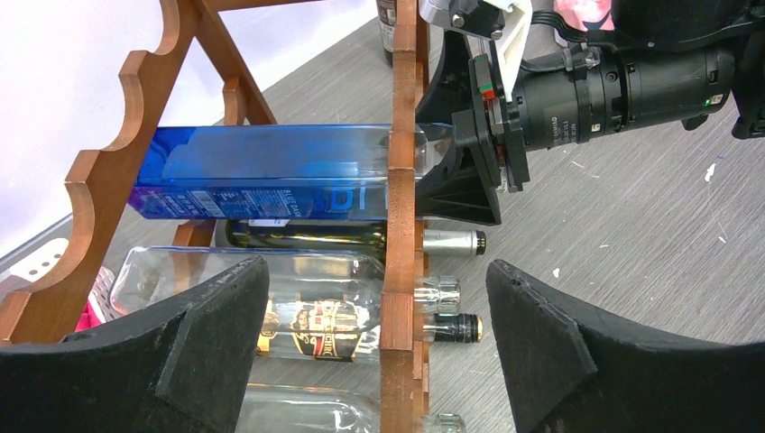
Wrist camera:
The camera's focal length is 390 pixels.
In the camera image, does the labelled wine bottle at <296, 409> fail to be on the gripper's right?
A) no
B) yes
B
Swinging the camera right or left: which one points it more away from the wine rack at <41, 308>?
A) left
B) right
B
